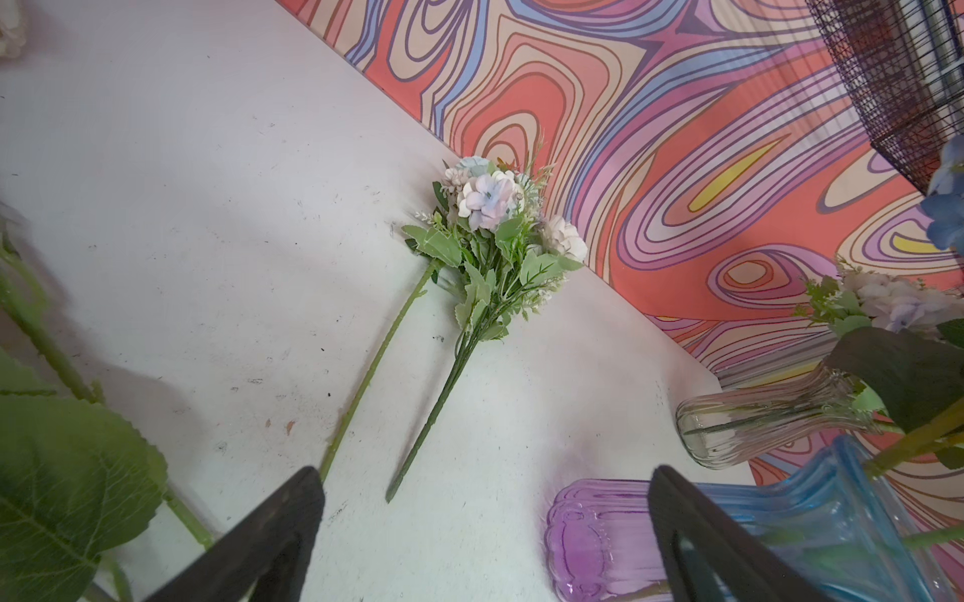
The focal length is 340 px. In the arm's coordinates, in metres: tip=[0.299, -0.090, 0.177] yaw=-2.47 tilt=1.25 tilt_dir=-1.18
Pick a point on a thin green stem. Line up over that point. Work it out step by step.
Thin green stem: at (437, 262)
Spot straight below the gripper: (296, 543)
Error right in the image ≈ 0.057 m
Error up in the image ≈ 0.224 m
Image right, in the arm's axes = (cos(yaw), sin(yaw)) = (cos(-2.47), sin(-2.47)) = (-0.783, -0.622)
Image up, in the arm's axes = (-sin(yaw), cos(yaw)) = (0.622, -0.783)
Move = error right × image right + error up × image up = 0.057 × (-0.783, -0.622) + 0.224 × (0.622, -0.783) = (0.095, -0.211) m
New position = tip + move = (0.299, -0.090) + (0.095, -0.211) = (0.394, -0.301) m
Length of the move = √(0.095² + (-0.211)²) = 0.231 m
Lined up before the move (within 0.02 m)? 0.231 ≥ 0.02, so no
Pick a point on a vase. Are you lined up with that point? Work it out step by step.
Vase: at (831, 519)
Spot straight below the gripper: (296, 543)
Error right in the image ≈ 0.197 m
Error up in the image ≈ 0.003 m
Image right, in the arm's axes = (cos(yaw), sin(yaw)) = (cos(-2.47), sin(-2.47)) = (-0.783, -0.622)
Image up, in the arm's axes = (-sin(yaw), cos(yaw)) = (0.622, -0.783)
Move = error right × image right + error up × image up = 0.197 × (-0.783, -0.622) + 0.003 × (0.622, -0.783) = (-0.152, -0.125) m
New position = tip + move = (0.299, -0.090) + (-0.152, -0.125) = (0.147, -0.215) m
Length of the move = √((-0.152)² + (-0.125)²) = 0.197 m
Lined up (within 0.02 m)? 0.197 ≥ 0.02, so no
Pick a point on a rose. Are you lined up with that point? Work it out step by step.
Rose: at (560, 235)
Spot straight below the gripper: (296, 543)
Error right in the image ≈ 0.131 m
Error up in the image ≈ 0.227 m
Image right, in the arm's axes = (cos(yaw), sin(yaw)) = (cos(-2.47), sin(-2.47)) = (-0.783, -0.622)
Image up, in the arm's axes = (-sin(yaw), cos(yaw)) = (0.622, -0.783)
Move = error right × image right + error up × image up = 0.131 × (-0.783, -0.622) + 0.227 × (0.622, -0.783) = (0.039, -0.259) m
New position = tip + move = (0.299, -0.090) + (0.039, -0.259) = (0.338, -0.349) m
Length of the move = √(0.039² + (-0.259)²) = 0.262 m
Lined up (within 0.02 m)? 0.262 ≥ 0.02, so no
